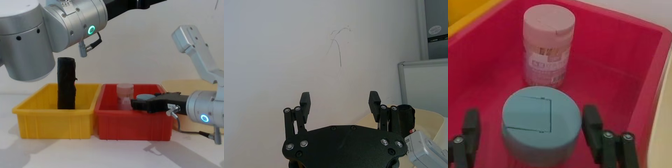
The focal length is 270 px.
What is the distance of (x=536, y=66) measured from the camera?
0.266m

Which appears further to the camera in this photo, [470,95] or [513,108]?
[470,95]

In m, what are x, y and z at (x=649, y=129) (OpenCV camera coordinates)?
(0.058, 0.030, 0.193)

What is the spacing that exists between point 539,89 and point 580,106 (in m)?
0.110

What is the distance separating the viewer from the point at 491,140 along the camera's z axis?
9.66 inches

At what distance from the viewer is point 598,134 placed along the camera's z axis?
0.530ft

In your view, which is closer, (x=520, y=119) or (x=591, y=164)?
(x=520, y=119)

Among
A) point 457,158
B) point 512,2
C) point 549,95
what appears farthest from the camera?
point 512,2

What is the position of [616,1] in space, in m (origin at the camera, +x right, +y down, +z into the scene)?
(0.079, -0.116, 0.384)

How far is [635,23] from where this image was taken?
0.935ft

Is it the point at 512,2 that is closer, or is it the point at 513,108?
the point at 513,108

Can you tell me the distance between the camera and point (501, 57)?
1.040 feet

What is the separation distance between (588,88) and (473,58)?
12.8 cm

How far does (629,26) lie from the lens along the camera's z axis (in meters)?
0.287

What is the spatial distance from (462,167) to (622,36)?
220 millimetres

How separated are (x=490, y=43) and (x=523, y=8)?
0.220 ft

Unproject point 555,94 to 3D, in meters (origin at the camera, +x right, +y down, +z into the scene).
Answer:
(-0.003, 0.007, 0.182)

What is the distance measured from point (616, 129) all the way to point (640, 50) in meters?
0.088

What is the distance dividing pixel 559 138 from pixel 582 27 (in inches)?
7.06

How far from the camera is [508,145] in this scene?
16.5 centimetres

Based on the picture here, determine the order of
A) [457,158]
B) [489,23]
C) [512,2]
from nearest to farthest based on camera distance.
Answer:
1. [457,158]
2. [489,23]
3. [512,2]

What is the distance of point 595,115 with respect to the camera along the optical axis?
0.566 ft

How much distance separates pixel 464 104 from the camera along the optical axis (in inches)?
10.48
